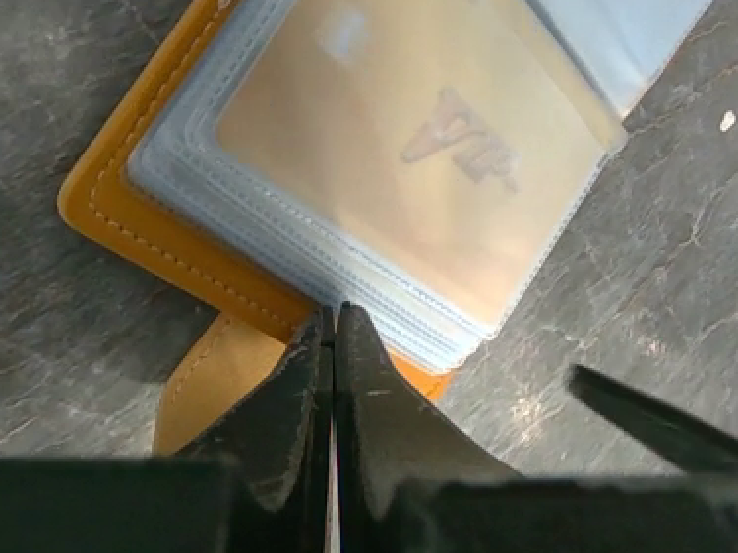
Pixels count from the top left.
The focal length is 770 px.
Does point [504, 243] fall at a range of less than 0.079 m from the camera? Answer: No.
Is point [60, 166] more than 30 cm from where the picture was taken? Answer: No.
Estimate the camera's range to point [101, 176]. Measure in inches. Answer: 5 in.
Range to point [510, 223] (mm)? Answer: 171 mm.
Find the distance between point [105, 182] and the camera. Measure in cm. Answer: 12 cm.
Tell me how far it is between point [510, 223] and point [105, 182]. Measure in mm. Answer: 90 mm.
